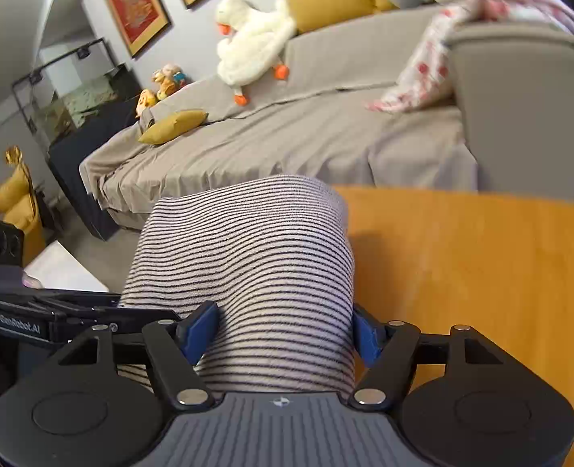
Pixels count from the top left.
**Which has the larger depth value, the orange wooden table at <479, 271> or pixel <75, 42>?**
pixel <75, 42>

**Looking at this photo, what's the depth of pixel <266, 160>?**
74.2 centimetres

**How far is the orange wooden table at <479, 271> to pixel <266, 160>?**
63.5 centimetres

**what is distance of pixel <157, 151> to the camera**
143.1 centimetres

